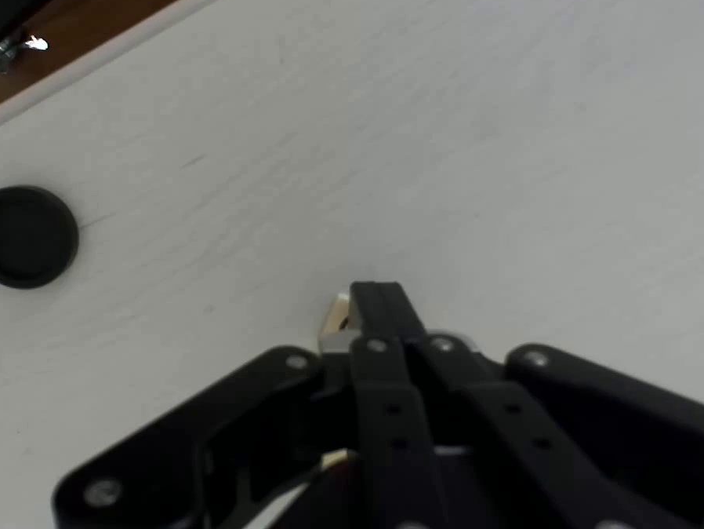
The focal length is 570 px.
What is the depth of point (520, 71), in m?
0.17
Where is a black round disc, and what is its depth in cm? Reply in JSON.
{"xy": [22, 238], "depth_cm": 17.3}
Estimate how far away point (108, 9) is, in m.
0.79
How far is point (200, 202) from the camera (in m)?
0.17
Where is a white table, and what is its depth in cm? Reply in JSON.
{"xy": [210, 200], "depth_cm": 17.3}
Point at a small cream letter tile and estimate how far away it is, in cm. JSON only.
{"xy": [335, 319], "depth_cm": 18.2}
